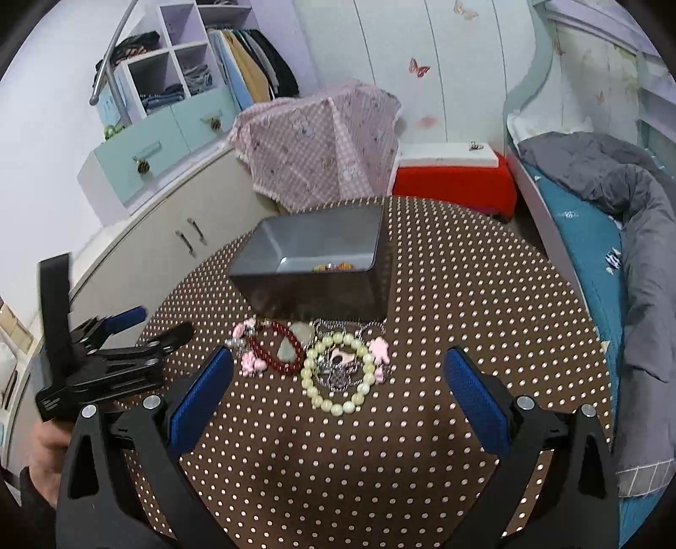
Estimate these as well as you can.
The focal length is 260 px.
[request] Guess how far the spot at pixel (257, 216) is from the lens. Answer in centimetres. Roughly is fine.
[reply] About 115 centimetres from the camera.
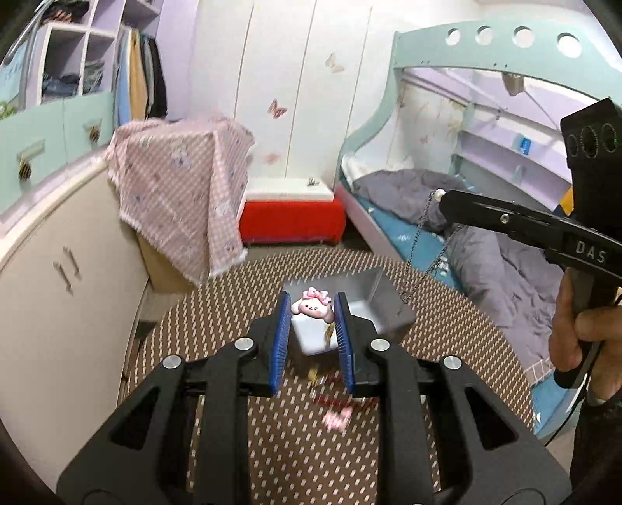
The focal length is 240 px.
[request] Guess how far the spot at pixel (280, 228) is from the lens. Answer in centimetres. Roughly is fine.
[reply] About 151 centimetres from the camera.
